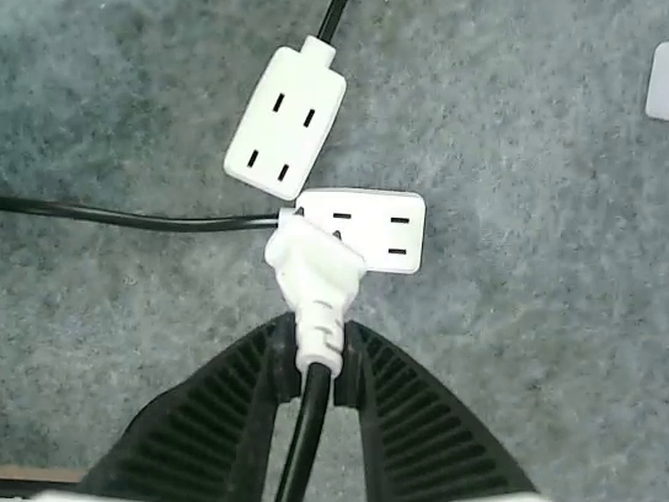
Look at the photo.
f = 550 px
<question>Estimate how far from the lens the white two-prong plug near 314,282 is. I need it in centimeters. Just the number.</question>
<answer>13.3</answer>
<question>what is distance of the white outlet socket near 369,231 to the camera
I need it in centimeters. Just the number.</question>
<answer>20.8</answer>
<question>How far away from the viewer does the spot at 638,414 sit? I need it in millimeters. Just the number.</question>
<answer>267</answer>
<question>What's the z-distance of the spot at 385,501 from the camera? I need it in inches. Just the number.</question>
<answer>3.2</answer>
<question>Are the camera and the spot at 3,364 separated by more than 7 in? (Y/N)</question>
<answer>Y.</answer>
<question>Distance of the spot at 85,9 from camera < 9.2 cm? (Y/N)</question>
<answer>N.</answer>
